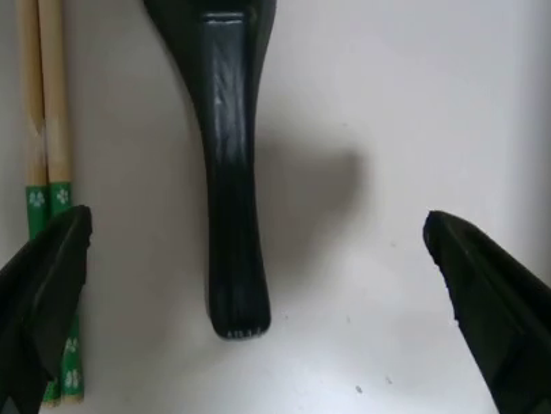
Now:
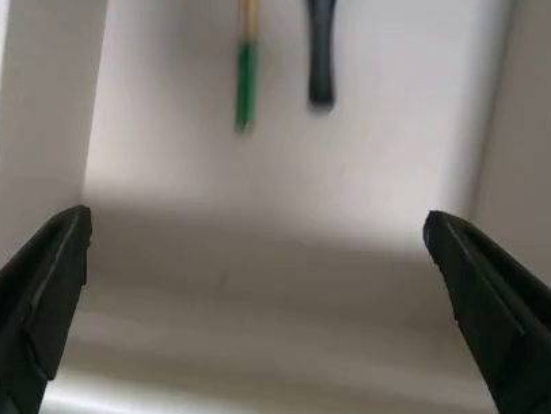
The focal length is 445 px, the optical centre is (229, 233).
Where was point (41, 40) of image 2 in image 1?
out of view
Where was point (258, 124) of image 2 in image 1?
[105, 328]
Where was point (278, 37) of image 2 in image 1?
[133, 138]
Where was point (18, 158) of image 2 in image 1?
out of view
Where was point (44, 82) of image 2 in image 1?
out of view
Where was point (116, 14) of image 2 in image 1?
out of view
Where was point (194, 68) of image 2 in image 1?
out of view
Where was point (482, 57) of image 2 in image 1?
[520, 164]
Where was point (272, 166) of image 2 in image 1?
out of view
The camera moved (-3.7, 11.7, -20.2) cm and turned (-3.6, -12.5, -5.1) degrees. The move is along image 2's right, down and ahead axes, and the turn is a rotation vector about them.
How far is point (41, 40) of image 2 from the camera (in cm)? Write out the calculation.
Same point in image 1: out of view, so can't triangulate
Depth ≈ 27.3 cm
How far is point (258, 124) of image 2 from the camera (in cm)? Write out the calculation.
Same point in image 1: (105, 328)
Lens distortion: small
With the camera's turn undone = (105, 328) rotated by (3.6, 12.5, 5.1) degrees = (200, 290)
Disparity in y = 290 − 124 = 166 px
Pixels from centre = 290 − 233 = 57 px
Depth = (focal length × move down − pixels from centre × move ahead) ÷ disparity = (445 × 11.7 − 57 × (-20.2)) ÷ 166 = (5206.5 − (-1151.4)) ÷ 166 = 6357.9 ÷ 166 = 38.3 cm
